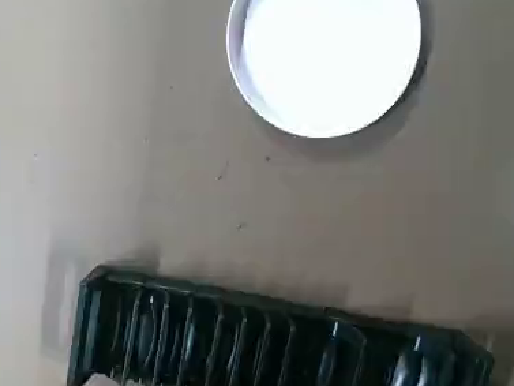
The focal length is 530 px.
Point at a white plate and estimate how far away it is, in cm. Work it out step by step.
Location: (325, 15)
Edges: (227, 36), (420, 36)
Apparent size = 420 − 227 = 193 px
True size ≈ 18.7 cm
Distance = focal length × true size / apparent size = 530 × 18.7 / 193 = 51.4 cm
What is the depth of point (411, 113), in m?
0.53
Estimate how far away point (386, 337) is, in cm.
54.8
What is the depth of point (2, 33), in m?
0.52
